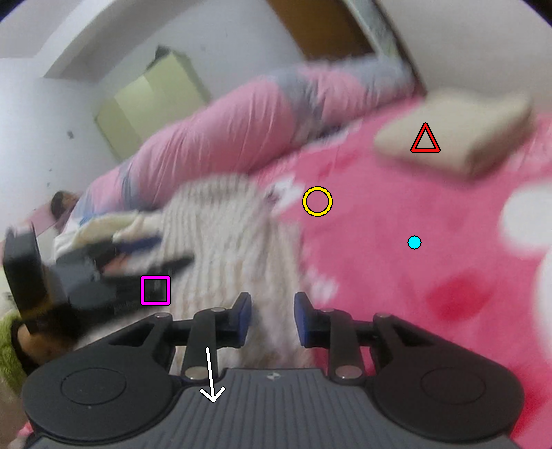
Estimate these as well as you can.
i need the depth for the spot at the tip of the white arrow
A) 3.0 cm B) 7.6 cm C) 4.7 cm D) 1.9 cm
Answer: C) 4.7 cm
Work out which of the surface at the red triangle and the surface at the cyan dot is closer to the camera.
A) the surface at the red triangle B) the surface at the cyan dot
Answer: B) the surface at the cyan dot
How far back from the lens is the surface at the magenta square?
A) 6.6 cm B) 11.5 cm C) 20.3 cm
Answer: C) 20.3 cm
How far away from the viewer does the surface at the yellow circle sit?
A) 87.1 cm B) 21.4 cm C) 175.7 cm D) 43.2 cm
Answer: D) 43.2 cm
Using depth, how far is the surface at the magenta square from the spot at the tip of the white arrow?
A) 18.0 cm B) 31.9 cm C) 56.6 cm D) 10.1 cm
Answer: A) 18.0 cm
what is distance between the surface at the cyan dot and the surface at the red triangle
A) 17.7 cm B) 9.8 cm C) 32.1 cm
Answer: A) 17.7 cm
